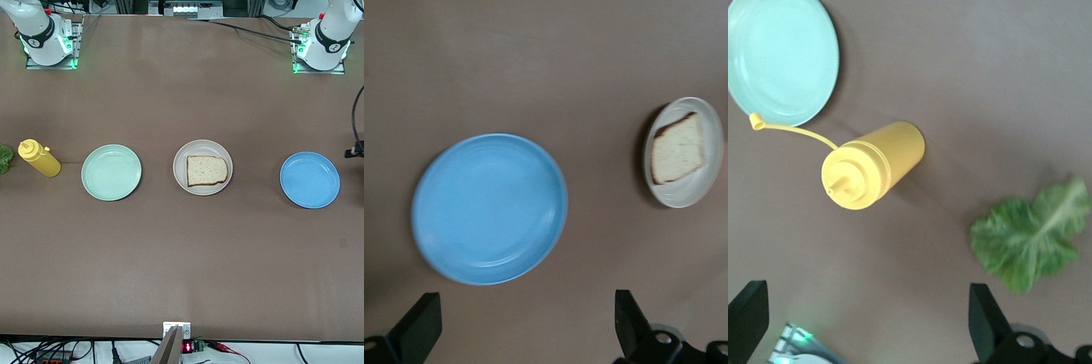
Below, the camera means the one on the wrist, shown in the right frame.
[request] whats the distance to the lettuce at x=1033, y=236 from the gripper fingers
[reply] roughly 315 mm
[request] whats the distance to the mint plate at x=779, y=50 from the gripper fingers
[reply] roughly 427 mm
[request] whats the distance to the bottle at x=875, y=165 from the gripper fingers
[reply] roughly 155 mm
